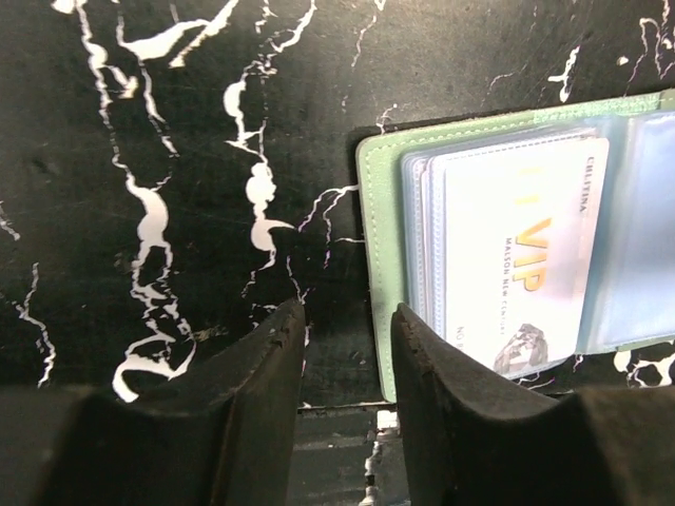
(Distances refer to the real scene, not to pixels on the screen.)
1. How far is pixel x=436, y=373 to pixel x=153, y=142? A rough figure will do.
100 mm
2. Could you estimate how far pixel x=153, y=142 is from the camera? A rough figure will do.
131 mm
3. Please report the distance between the lens and pixel x=267, y=378. A rough figure will do.
94 mm
4. Say whether pixel x=275, y=304 sits closer to the lens than pixel x=173, y=200 does. Yes or no?
No
5. Guess how far pixel x=522, y=183 is from the lens. A rough figure will do.
150 mm
6. Okay, pixel x=658, y=46 versus pixel x=436, y=373: which one's closer to the camera?
Pixel x=436, y=373
